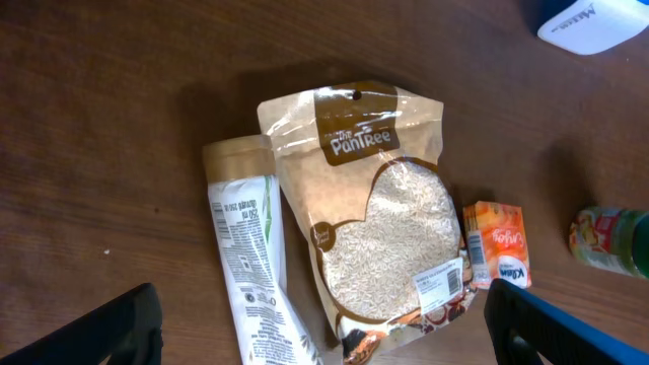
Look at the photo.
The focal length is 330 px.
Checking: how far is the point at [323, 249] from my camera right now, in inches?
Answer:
10.3 inches
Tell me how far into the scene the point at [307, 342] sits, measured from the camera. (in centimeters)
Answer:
22.9 centimeters
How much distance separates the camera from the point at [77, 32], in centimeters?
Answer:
22.6 centimeters
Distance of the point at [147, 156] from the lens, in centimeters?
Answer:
23.9 centimeters
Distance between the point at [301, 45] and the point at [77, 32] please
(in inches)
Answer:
6.3 inches
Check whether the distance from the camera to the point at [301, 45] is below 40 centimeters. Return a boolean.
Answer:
True
